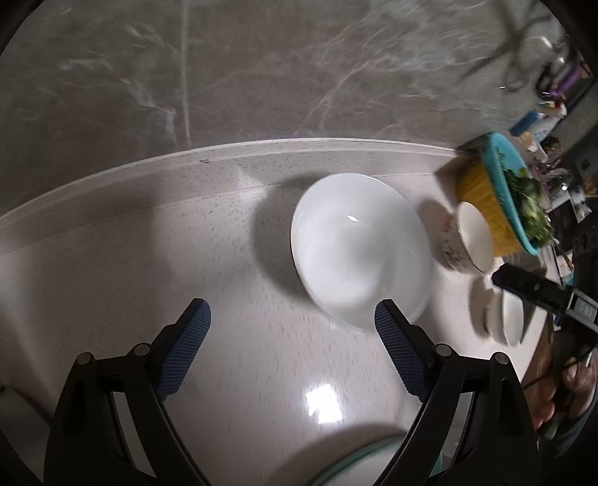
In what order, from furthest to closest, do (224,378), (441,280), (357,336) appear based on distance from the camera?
(441,280)
(357,336)
(224,378)

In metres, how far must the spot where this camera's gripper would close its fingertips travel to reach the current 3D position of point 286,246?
0.12

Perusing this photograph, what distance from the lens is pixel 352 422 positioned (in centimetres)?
20.0

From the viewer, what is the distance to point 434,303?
28.4cm

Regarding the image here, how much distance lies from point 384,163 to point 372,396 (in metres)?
0.34

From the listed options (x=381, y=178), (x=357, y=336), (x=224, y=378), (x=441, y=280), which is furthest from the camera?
(x=381, y=178)

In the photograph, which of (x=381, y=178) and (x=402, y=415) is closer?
(x=402, y=415)

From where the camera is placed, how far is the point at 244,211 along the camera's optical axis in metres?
0.25

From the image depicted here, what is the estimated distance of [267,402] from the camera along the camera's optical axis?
0.623 feet

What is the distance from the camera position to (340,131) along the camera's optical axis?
10.78 inches

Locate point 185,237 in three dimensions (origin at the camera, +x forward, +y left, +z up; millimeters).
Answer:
(223, 113, 5)

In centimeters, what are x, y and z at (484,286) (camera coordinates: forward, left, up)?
(33.7, -37.4, -8.7)

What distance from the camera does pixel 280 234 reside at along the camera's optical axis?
254mm

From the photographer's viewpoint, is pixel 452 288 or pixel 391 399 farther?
pixel 452 288

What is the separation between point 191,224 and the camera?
230 millimetres

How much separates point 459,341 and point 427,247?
0.18 m

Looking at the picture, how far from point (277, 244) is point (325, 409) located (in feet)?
0.62

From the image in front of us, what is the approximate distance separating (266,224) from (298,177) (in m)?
0.09

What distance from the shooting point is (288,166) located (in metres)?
0.28

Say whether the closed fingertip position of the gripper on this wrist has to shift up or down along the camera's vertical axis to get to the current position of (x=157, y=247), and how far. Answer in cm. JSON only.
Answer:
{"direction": "up", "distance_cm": 2.9}

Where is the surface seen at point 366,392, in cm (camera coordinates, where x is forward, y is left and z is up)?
(21.7, -8.2, -17.3)

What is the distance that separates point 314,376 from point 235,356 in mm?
84

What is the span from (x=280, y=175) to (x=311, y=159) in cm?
4.5

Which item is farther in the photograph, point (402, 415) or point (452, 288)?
point (452, 288)

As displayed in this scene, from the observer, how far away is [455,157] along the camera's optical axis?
388mm

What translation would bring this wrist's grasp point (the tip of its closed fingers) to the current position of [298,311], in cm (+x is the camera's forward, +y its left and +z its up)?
(10.1, -0.4, -3.6)

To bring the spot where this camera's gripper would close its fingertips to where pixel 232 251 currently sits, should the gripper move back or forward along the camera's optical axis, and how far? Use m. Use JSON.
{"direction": "forward", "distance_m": 0.102}
